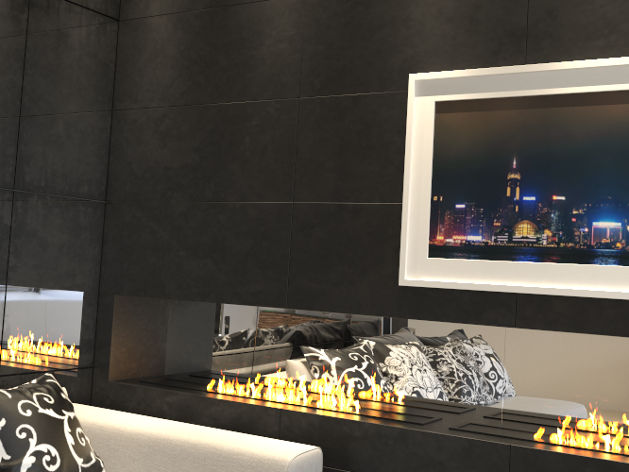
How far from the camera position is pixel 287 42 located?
3.51 meters

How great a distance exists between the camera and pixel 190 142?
3762 mm

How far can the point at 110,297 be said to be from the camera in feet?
13.0

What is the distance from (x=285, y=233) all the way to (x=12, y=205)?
1166mm

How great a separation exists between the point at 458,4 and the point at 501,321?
1188 mm

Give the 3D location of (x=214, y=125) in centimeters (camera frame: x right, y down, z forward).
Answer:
(-44, -49, 369)

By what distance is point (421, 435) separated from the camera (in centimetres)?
307

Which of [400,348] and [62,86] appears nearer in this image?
[400,348]

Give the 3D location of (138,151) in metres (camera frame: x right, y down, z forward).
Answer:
(-0.82, -0.39, 3.93)

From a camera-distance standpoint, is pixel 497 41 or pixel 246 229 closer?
pixel 497 41

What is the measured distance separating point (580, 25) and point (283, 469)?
1.84 metres

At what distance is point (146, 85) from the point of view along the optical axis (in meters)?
3.93

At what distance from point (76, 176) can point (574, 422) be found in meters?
2.40

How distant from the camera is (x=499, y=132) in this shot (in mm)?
2970

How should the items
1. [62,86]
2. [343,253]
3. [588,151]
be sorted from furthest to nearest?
[62,86]
[343,253]
[588,151]

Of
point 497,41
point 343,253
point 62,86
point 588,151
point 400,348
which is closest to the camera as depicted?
point 588,151

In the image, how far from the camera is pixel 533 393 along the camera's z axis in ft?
10.6

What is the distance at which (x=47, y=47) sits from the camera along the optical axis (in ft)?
12.2

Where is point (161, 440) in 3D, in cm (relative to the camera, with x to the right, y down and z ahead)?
(-57, 77, 322)

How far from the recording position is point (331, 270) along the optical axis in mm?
3320

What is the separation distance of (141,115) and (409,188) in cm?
146

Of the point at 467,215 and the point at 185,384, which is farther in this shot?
the point at 185,384

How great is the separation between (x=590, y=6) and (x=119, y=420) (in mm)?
2382
